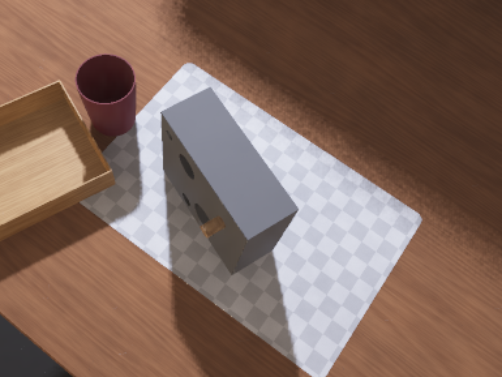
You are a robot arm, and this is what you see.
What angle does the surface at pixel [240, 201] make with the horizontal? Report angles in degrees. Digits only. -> 0
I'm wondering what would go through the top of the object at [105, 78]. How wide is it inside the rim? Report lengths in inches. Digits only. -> 2.3
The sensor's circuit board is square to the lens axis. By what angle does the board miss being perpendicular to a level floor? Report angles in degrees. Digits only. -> 65
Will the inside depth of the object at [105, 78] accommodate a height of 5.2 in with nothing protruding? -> No
